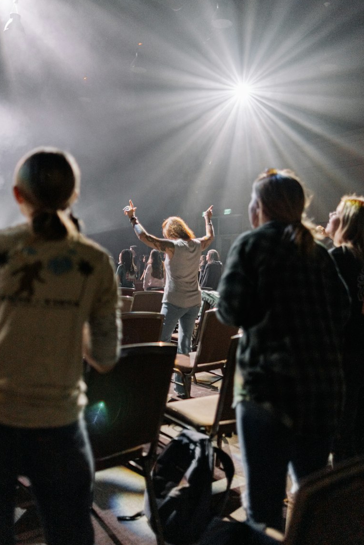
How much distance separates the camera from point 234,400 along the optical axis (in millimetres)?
1437

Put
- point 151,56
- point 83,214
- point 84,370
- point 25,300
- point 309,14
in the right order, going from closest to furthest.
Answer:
point 25,300 < point 84,370 < point 309,14 < point 151,56 < point 83,214

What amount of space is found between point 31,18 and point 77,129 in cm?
432

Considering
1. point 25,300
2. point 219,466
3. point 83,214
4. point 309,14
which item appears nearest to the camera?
point 25,300

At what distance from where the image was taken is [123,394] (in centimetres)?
185

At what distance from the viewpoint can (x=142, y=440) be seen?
78.4 inches

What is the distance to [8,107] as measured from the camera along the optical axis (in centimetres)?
1239

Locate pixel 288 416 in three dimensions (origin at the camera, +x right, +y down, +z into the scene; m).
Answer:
(0.30, 0.41, 1.31)

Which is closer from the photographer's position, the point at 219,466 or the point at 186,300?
the point at 219,466

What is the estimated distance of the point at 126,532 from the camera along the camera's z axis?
2.18m

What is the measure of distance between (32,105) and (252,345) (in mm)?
12389

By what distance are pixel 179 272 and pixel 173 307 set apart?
13.3 inches

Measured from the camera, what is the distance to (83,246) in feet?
3.89

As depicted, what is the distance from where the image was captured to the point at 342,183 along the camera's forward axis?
9.52 m

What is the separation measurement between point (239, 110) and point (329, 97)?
2766mm

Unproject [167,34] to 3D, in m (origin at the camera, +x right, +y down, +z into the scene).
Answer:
(-0.24, -3.85, 7.14)

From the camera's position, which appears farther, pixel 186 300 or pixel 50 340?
pixel 186 300

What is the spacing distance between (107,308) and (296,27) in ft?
19.6

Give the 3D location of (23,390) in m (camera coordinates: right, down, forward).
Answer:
(-0.40, 0.29, 1.11)

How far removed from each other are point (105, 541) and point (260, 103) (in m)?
8.92

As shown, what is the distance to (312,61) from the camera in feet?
21.7

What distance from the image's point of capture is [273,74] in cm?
755

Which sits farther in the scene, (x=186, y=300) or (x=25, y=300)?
(x=186, y=300)
